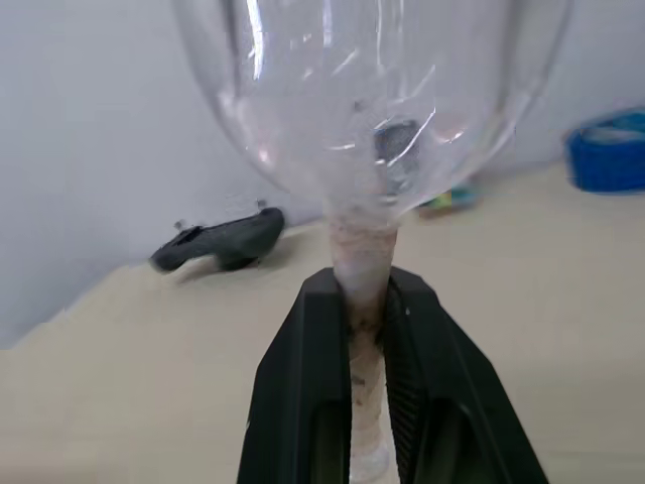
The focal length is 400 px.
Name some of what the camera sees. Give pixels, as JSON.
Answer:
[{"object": "clear rounded wine glass", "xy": [367, 111]}]

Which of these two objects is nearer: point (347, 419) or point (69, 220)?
point (347, 419)

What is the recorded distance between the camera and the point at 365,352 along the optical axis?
0.086 m

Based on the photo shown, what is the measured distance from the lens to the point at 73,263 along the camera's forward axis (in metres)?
0.823

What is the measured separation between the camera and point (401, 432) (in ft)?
0.231

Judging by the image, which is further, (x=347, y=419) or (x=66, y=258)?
(x=66, y=258)

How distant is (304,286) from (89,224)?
818 millimetres

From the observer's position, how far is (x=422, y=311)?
74mm

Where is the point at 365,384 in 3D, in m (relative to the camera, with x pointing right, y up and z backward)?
(0.011, -0.032, -0.090)

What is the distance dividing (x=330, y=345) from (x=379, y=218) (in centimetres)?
2.4

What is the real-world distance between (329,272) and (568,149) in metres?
0.396

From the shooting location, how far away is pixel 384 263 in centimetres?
7.8

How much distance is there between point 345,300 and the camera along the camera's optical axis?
3.18 inches

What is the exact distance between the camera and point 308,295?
0.077m

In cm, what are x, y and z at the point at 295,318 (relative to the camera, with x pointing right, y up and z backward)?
(-0.4, -1.4, -7.5)

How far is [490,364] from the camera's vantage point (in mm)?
66
